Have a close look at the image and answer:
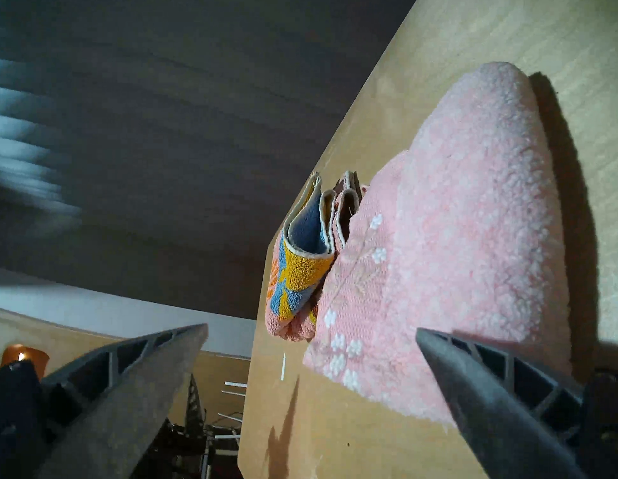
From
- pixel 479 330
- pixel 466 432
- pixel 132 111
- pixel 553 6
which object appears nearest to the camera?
pixel 466 432

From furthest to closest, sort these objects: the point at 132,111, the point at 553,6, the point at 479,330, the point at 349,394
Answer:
the point at 132,111 > the point at 349,394 > the point at 553,6 > the point at 479,330

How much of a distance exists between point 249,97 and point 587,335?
3.860 feet

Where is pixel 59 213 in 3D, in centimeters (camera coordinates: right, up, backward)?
(-187.2, 20.1, -210.1)

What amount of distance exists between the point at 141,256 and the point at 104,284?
0.333m

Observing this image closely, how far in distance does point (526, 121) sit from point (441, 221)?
0.192 ft

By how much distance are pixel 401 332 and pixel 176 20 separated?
1.089 m

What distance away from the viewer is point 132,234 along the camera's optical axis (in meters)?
2.247

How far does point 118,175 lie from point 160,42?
0.926 metres

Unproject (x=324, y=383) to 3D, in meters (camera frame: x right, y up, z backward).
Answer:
(0.017, -0.157, -0.329)

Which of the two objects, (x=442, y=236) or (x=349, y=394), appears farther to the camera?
(x=349, y=394)

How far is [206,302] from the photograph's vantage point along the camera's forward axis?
2287mm

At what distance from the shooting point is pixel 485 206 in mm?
123

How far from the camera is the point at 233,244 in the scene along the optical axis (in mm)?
2168

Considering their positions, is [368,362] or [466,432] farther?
[368,362]

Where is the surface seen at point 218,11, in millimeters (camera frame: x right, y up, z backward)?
(-263, 663, -820)

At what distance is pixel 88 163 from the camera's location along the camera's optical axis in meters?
1.536

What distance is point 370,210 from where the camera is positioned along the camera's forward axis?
0.258m

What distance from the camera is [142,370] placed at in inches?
2.86

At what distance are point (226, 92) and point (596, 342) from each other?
1.204 metres

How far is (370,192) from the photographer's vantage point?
269 millimetres

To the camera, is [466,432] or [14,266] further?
[14,266]

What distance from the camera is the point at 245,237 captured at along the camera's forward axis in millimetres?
2056
